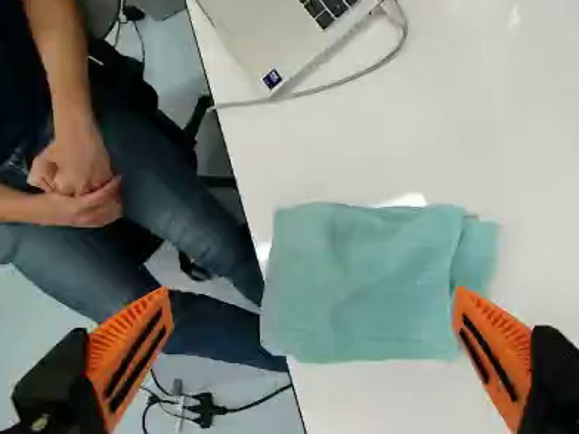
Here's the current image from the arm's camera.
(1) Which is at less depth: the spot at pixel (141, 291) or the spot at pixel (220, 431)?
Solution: the spot at pixel (141, 291)
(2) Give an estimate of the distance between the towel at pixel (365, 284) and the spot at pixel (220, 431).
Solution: around 1.180 m
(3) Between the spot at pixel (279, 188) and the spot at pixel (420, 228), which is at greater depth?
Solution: the spot at pixel (279, 188)
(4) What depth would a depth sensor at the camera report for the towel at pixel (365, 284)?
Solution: around 0.286 m
